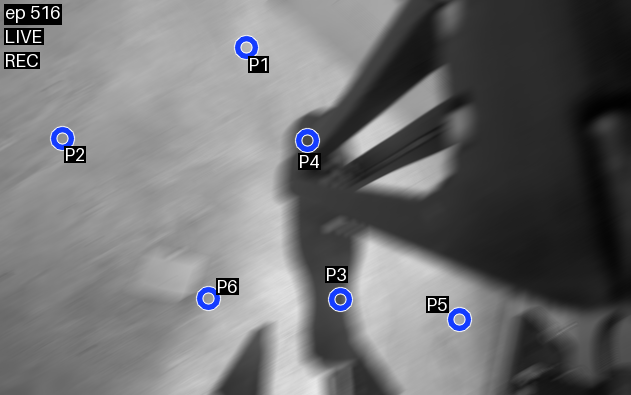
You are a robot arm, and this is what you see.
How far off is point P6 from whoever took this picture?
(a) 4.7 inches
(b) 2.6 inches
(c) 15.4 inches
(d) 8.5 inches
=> d
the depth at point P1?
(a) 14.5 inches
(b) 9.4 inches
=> a
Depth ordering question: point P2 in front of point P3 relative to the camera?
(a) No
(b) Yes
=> a
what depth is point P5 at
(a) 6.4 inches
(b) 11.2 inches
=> b
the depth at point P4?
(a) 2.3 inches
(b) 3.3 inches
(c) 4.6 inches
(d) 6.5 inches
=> b
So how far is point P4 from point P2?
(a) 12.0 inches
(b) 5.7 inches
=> a
